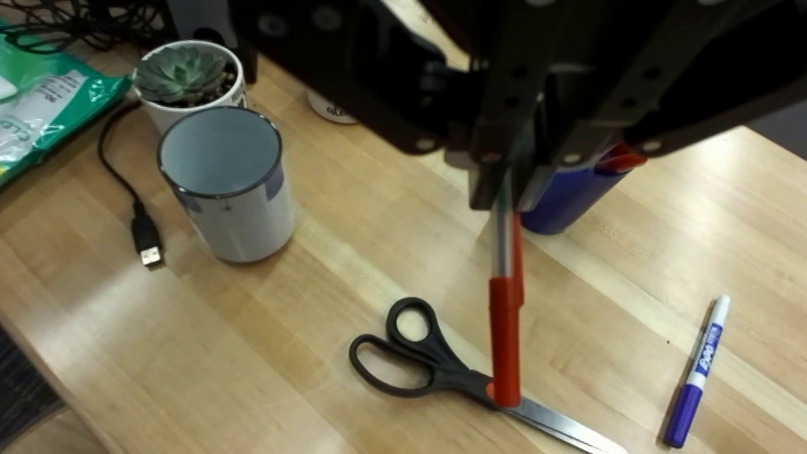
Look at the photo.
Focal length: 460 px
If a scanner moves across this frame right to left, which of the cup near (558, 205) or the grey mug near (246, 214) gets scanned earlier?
the cup
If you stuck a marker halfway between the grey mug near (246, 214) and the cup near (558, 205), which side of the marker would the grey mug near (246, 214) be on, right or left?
left
